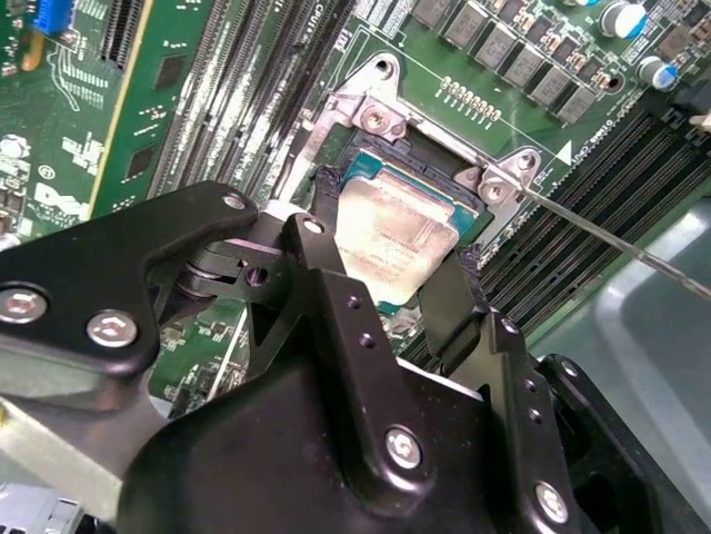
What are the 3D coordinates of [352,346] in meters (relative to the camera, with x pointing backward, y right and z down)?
(-0.074, 0.000, 0.014)

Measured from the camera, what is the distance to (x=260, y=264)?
0.103 meters

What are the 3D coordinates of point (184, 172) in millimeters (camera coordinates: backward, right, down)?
(-147, -56, -31)

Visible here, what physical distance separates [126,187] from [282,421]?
10.1 centimetres

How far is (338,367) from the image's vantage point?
70mm

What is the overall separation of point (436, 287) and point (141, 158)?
0.332ft

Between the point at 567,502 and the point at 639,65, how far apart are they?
0.123 m

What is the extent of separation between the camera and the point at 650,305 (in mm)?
158

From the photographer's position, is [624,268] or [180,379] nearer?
[624,268]

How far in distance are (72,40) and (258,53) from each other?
2.15 inches

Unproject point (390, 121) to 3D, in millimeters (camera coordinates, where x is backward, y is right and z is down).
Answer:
(-133, 11, -43)

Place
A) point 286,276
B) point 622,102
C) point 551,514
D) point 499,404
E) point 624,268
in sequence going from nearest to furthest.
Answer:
point 551,514 → point 499,404 → point 286,276 → point 622,102 → point 624,268

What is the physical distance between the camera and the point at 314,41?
0.125m

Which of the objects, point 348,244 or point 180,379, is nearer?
point 348,244

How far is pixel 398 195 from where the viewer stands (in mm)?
139

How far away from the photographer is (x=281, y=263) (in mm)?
105

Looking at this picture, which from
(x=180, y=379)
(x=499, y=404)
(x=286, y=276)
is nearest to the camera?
(x=499, y=404)

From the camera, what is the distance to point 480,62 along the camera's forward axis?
4.86 inches

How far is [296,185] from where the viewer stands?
0.150m

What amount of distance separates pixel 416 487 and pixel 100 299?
0.170ft

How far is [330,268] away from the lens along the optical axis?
9.7 cm

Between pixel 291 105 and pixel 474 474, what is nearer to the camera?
pixel 474 474
